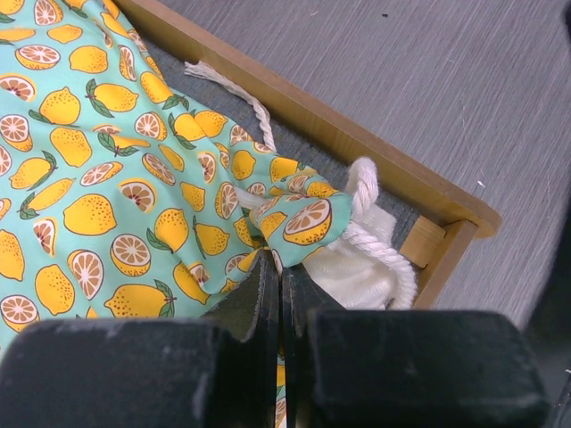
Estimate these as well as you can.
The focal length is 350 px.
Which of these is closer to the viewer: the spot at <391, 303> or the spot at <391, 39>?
spot at <391, 303>
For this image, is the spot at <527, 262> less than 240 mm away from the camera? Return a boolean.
false
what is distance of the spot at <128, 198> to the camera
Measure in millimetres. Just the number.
161
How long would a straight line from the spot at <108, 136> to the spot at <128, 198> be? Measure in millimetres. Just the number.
39
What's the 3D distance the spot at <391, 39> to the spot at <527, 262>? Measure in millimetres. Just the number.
245
